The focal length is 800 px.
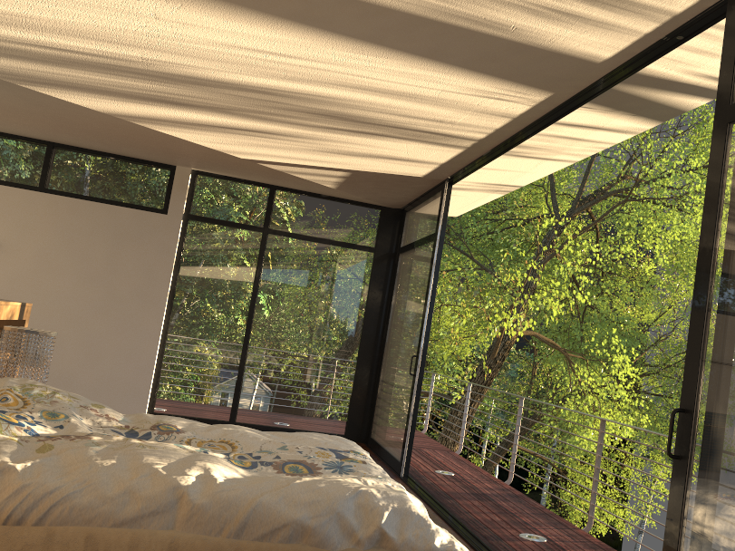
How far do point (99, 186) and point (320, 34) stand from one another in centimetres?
535

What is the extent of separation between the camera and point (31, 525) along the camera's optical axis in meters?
2.22

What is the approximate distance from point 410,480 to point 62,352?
362cm

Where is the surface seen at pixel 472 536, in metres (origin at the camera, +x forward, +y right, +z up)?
(4.75, 0.63, -1.56)

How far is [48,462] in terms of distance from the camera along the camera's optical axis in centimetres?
241

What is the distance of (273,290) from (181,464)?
582cm

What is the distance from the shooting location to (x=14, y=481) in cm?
227

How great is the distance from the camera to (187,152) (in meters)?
6.38

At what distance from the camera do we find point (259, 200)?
8.36 m

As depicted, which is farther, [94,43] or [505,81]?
[505,81]

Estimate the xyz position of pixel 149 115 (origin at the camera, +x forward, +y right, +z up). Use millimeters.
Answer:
(4760, -1241, 918)

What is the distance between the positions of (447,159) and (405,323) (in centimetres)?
202

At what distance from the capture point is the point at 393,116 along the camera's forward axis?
4626mm

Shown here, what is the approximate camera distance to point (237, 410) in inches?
324

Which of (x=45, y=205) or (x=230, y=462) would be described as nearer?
(x=230, y=462)

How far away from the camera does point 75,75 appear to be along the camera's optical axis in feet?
13.2

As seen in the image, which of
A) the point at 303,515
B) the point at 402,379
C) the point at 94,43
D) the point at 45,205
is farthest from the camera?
the point at 45,205

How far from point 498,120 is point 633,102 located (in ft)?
2.62

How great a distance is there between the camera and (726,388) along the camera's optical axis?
7.86 ft

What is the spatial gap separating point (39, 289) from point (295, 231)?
2443 mm

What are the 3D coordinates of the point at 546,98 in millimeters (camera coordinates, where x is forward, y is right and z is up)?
(4151, 946, 937)

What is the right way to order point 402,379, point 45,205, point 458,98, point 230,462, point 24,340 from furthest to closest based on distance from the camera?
point 45,205 > point 402,379 > point 24,340 > point 458,98 > point 230,462

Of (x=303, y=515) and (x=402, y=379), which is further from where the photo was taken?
(x=402, y=379)
